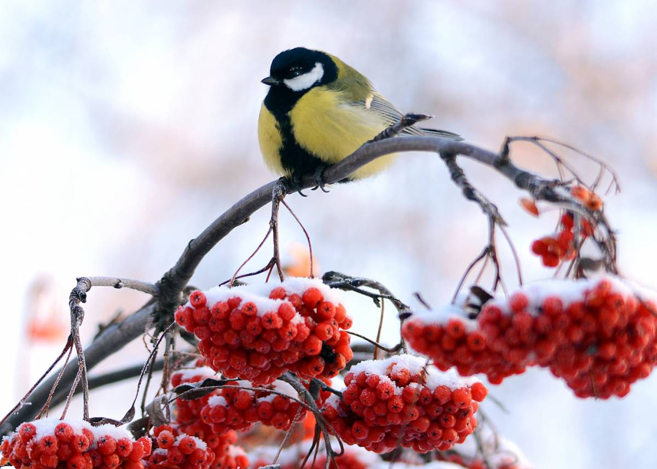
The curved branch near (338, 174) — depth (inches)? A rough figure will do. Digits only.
19
